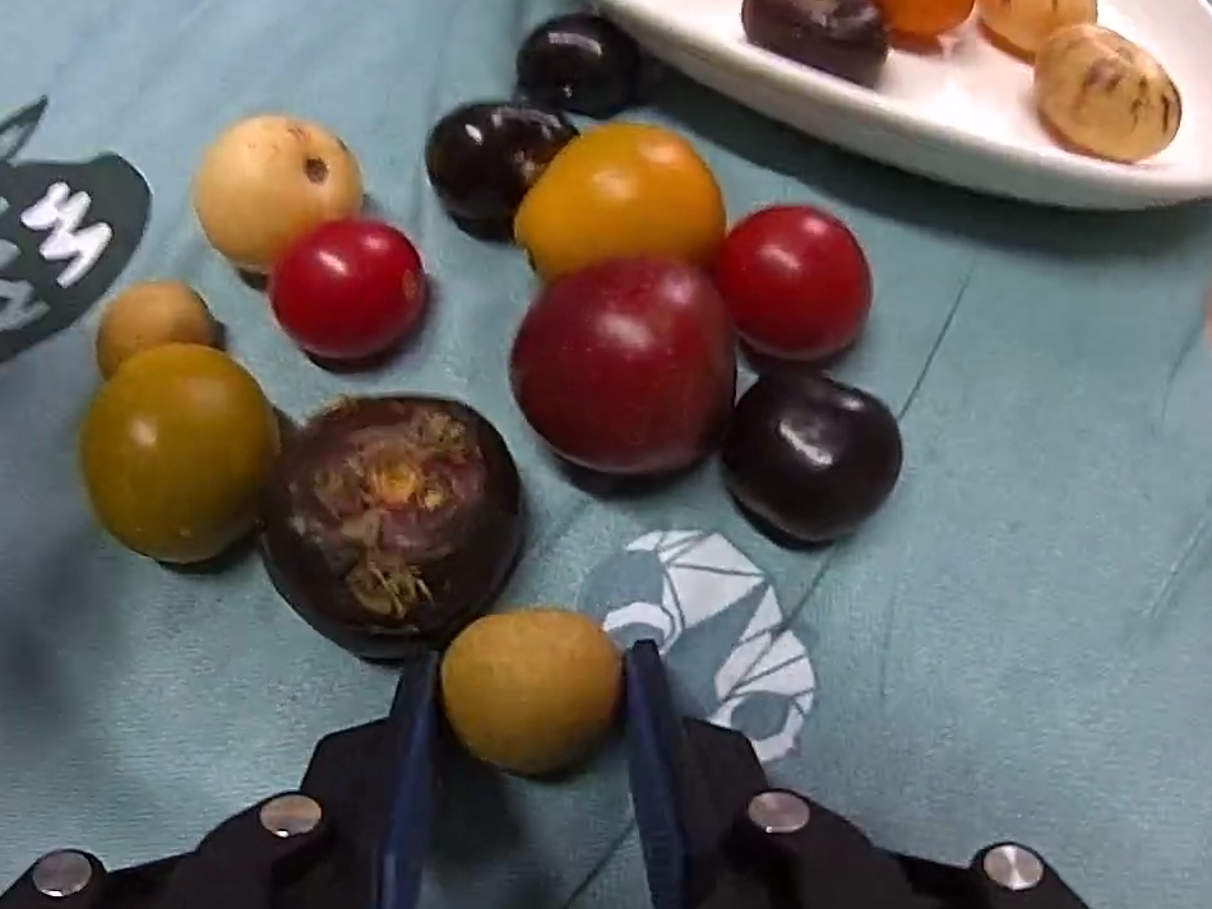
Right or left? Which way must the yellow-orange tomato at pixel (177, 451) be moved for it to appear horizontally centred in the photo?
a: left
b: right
b
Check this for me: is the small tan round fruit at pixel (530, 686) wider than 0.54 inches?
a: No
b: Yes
b
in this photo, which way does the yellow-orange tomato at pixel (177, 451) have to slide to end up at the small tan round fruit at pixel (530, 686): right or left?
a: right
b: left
a
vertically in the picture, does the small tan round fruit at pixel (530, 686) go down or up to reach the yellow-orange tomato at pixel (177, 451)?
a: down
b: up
b
